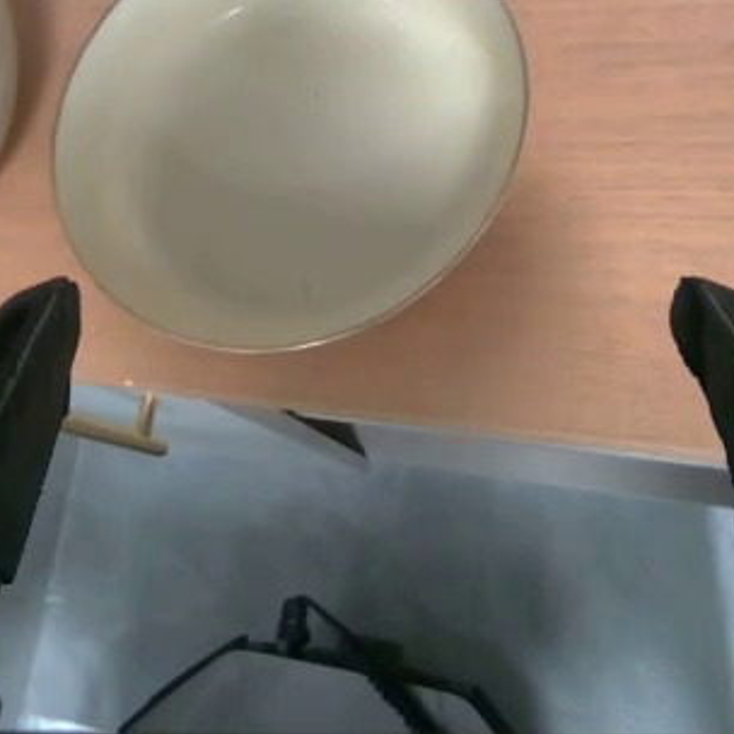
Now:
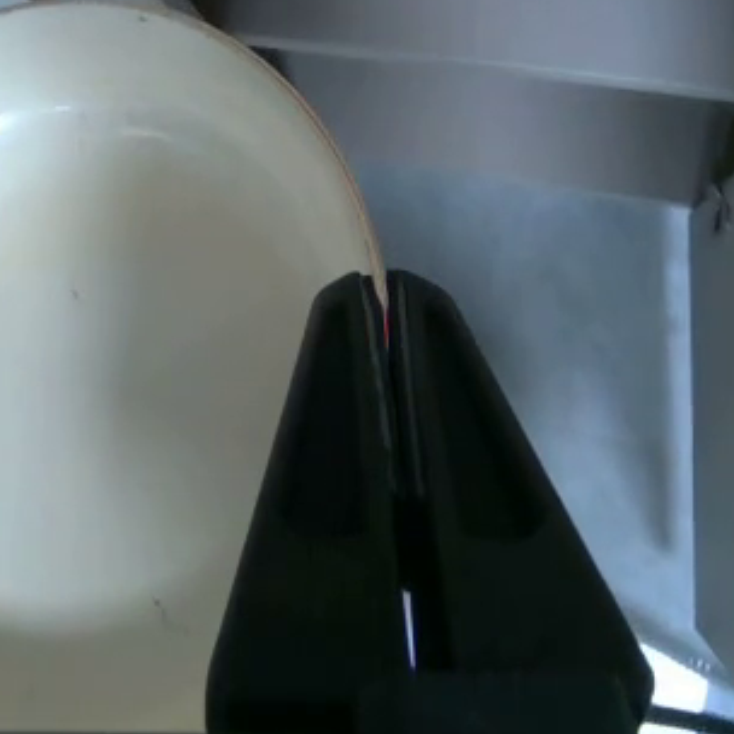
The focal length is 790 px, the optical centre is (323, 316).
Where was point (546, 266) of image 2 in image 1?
[598, 560]
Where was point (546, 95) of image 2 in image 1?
hidden
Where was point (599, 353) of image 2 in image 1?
[661, 649]
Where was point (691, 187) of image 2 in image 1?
out of view
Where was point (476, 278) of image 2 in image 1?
[529, 572]
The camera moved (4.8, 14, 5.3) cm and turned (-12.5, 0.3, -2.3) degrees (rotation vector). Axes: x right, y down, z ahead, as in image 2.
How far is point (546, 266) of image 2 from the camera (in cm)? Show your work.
In image 1: (598, 560)
Lens distortion: small
Without the rotation = (598, 560) rotated by (12.5, -0.3, 2.3) degrees = (576, 390)
Parallax in y = 390 - 266 = 124 px
Pixels from centre = 390 - 316 = 74 px
Depth = (focal length * move down - pixels from centre * move ahead) / parallax = (790 * 14 - 74 * 5.3) / 124 = (11060 - 392.2) / 124 = 10667.8 / 124 = 86.0 cm
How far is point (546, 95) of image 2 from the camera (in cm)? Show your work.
In image 1: hidden, so can't triangulate
Depth by eye: about 76.7 cm
